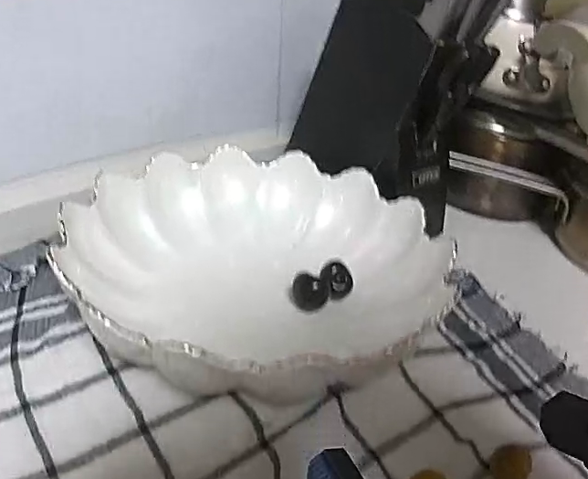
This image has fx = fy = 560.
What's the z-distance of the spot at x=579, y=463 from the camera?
Depth: 0.321 meters.
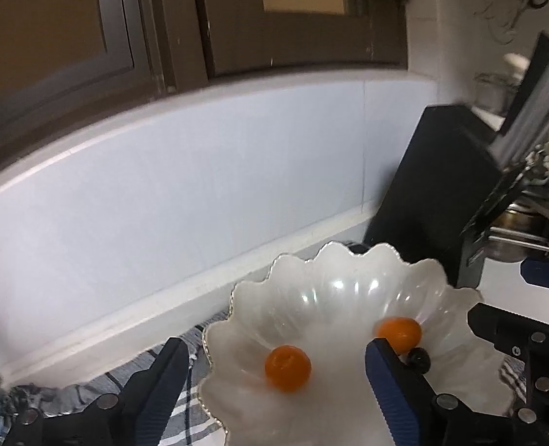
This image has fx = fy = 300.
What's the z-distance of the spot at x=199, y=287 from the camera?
Depth: 0.342 meters.
